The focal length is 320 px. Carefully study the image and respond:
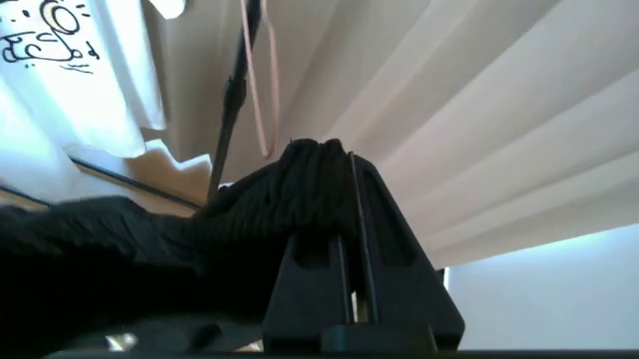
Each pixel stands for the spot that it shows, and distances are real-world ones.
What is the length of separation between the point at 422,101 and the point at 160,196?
97.9 centimetres

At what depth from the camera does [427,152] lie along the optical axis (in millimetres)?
806

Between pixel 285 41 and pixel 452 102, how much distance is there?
36.1 cm

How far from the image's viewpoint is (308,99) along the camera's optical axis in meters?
0.784

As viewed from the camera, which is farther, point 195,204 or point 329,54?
point 195,204

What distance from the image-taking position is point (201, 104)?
3.173 ft

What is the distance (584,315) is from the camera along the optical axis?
0.848 metres

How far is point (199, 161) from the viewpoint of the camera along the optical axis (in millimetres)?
1300

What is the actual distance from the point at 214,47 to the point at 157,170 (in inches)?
24.82

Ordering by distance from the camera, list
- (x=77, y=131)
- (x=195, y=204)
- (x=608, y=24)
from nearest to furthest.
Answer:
1. (x=608, y=24)
2. (x=77, y=131)
3. (x=195, y=204)

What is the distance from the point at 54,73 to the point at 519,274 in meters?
1.347

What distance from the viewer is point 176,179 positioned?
123.6cm

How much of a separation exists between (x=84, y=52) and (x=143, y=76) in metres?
0.147

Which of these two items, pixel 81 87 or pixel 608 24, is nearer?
pixel 608 24

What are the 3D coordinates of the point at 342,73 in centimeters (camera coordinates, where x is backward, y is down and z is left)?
(-67.9, -22.2, -5.6)

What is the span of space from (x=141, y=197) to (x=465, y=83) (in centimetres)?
109.7

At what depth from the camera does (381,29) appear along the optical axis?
566mm

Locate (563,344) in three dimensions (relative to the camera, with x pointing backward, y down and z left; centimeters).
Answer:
(-87.5, 44.9, -67.2)

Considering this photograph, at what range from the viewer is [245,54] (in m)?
0.417

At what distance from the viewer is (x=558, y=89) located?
1.848ft

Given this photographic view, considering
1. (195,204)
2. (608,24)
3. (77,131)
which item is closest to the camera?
(608,24)

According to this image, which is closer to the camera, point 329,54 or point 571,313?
point 329,54

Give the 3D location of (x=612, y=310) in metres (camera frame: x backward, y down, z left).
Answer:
(-0.798, 0.324, -0.732)
